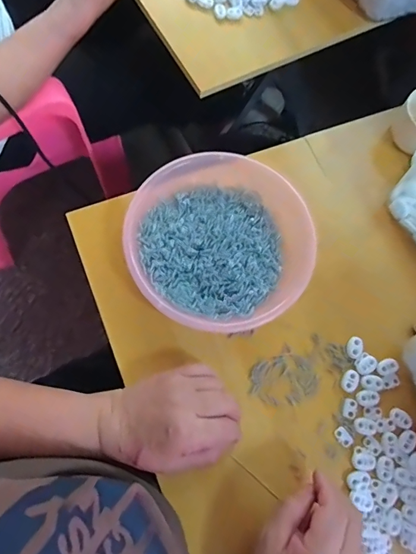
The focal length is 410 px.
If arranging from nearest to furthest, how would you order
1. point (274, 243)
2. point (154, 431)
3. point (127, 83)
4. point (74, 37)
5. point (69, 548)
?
point (69, 548)
point (154, 431)
point (274, 243)
point (74, 37)
point (127, 83)

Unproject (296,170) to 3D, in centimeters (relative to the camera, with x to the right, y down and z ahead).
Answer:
(10.9, -13.2, 50.5)

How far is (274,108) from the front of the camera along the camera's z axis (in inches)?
45.18

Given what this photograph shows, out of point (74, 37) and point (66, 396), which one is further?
point (74, 37)

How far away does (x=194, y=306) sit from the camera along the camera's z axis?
39.6 cm

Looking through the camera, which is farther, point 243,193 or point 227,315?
point 243,193

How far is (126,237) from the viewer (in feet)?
1.310

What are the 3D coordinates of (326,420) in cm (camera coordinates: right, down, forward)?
(11.5, 14.0, 39.9)

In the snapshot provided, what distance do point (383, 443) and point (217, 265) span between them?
23.5 cm

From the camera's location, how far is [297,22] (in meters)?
0.559

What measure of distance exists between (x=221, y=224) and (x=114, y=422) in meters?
0.221

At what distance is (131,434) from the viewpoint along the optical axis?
332mm

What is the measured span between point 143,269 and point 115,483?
0.621ft

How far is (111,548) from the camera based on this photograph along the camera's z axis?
25.6 cm

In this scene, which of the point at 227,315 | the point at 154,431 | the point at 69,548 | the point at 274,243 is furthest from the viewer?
the point at 274,243

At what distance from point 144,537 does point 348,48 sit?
1431 mm

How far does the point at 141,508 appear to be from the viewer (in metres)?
0.294

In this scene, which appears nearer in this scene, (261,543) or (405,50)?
(261,543)

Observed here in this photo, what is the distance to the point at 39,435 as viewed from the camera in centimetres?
33.1

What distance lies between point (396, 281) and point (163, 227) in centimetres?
26.9

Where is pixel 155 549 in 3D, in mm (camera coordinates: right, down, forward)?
(-37, 192, 285)

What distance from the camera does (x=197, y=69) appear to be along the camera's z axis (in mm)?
511

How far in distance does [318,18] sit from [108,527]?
0.637m
